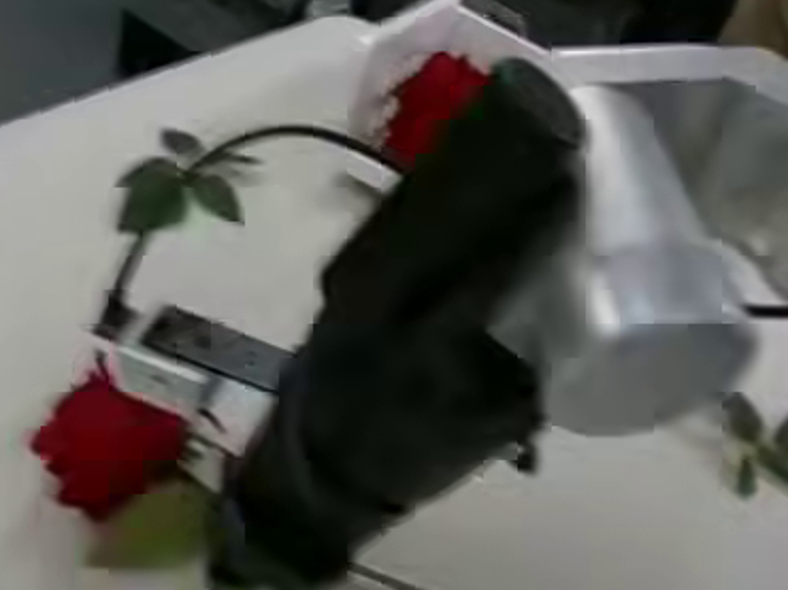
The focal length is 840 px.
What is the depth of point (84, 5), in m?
2.599
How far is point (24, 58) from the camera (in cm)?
225.9
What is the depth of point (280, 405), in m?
0.326
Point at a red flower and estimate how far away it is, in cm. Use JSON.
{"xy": [96, 446], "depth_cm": 39.2}
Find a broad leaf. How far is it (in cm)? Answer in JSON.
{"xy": [214, 194], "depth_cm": 65.9}
